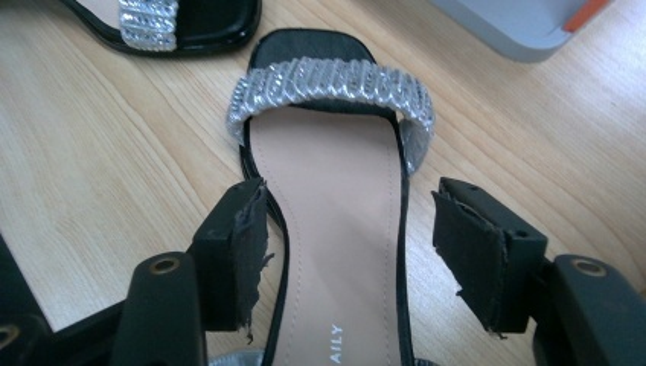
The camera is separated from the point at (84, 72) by 0.21 m.
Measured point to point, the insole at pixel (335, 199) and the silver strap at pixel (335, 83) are 0.05 m apart.
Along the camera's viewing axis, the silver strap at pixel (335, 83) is 0.15 m out.
